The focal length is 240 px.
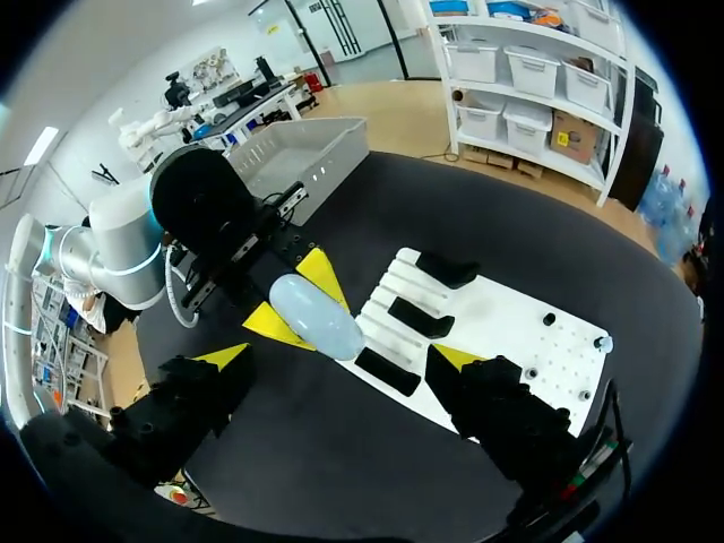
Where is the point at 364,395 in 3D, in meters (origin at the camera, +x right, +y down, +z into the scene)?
(0.017, 0.134, 0.218)

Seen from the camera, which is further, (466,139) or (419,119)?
(419,119)

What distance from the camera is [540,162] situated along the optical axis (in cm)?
101.3

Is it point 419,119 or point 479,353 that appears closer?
point 479,353

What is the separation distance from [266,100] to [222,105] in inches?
19.00

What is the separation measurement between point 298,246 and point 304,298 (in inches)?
2.14

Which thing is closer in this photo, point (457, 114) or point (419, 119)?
point (457, 114)

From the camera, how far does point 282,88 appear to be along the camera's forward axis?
1.373 metres

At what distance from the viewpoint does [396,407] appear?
200 mm

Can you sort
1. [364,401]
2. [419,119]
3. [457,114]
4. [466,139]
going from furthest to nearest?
[419,119] > [466,139] > [457,114] > [364,401]

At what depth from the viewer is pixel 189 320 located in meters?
0.366

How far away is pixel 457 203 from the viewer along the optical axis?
12.10 inches

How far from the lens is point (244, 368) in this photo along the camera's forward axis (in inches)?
3.74

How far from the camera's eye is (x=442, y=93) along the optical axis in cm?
208.9

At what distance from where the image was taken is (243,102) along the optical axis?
57.20 inches

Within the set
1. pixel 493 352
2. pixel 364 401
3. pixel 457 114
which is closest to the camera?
pixel 493 352

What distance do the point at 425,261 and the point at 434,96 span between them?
2.788 metres

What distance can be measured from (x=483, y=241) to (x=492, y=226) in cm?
2.9

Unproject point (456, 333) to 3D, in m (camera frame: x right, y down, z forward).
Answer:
(0.108, 0.069, 0.214)

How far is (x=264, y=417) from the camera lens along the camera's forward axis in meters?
0.234

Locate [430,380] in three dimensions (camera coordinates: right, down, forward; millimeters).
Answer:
(38, 54, 97)

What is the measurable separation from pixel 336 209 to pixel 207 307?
0.921 feet

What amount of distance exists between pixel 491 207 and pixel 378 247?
0.563 feet
